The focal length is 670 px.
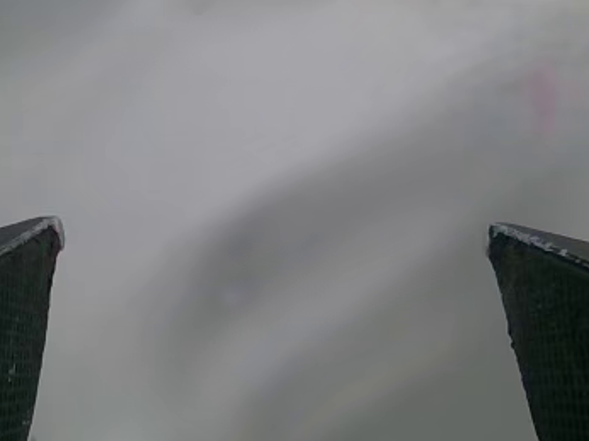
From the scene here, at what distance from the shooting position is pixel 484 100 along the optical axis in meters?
0.167

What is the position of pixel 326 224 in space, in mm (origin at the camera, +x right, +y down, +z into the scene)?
(7, 1, 158)

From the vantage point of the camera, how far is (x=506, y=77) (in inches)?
6.68

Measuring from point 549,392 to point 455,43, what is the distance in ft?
0.367

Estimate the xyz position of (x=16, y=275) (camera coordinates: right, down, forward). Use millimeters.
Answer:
(-34, 7, 80)

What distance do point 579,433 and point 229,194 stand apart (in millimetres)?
105

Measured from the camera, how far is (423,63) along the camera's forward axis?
0.576 feet

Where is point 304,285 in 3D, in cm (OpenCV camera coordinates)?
(0.2, 1.5, 15.3)

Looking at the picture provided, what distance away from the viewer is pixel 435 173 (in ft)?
0.519

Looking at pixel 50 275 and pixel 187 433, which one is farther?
pixel 187 433

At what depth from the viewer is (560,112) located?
0.532 feet

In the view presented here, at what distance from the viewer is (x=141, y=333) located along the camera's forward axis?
0.154 metres

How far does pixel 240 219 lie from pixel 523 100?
7.3 cm

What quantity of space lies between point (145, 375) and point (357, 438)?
0.049m

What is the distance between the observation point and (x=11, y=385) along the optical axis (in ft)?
0.250

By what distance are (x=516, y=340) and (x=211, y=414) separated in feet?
0.230

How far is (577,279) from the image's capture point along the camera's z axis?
81 millimetres

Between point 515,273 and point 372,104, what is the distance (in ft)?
0.273

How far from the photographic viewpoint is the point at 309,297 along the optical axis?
15.1 centimetres

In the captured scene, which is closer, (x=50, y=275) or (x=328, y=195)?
(x=50, y=275)

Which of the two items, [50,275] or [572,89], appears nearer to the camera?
[50,275]
